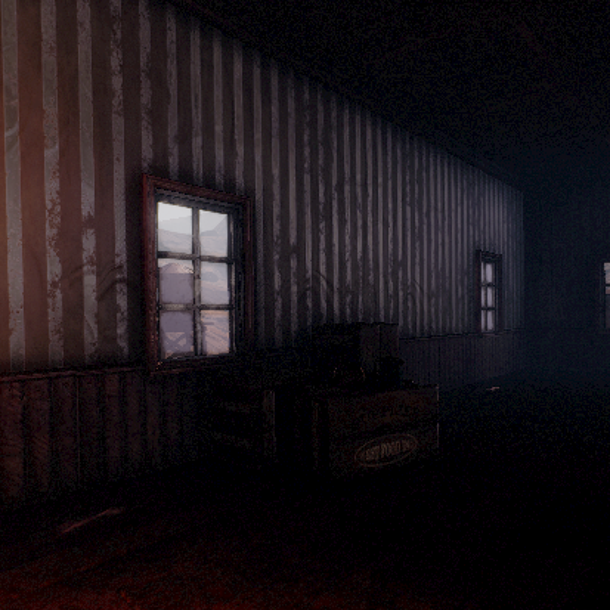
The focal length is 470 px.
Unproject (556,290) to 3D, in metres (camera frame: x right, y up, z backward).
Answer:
(5.21, 0.30, -9.28)

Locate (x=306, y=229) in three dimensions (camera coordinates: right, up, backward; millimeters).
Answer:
(47, 800, -5110)

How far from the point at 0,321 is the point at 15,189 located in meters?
0.84

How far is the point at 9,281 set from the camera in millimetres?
3212

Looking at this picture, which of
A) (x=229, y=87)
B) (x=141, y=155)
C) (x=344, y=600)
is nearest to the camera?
(x=344, y=600)

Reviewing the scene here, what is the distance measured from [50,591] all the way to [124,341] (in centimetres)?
184

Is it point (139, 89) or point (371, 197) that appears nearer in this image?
point (139, 89)

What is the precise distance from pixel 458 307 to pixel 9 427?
6281 mm

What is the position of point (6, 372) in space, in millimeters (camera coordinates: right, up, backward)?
(-1856, -435, -3178)

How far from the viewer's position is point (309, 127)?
17.0ft

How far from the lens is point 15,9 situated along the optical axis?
10.8 ft

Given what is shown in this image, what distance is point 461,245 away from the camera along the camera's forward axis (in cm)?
769

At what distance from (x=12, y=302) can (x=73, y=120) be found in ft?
4.34

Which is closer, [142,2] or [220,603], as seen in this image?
[220,603]

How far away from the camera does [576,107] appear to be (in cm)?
611

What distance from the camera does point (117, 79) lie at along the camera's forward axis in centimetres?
374

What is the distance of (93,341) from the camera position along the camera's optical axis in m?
3.55

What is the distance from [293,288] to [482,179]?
5173mm

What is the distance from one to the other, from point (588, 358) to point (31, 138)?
943 centimetres

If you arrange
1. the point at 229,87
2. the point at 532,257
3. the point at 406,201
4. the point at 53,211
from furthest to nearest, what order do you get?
the point at 532,257
the point at 406,201
the point at 229,87
the point at 53,211

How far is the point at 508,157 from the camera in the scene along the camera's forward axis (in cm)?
815

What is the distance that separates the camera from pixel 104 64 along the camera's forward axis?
3.68 meters

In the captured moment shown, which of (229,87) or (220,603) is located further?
(229,87)
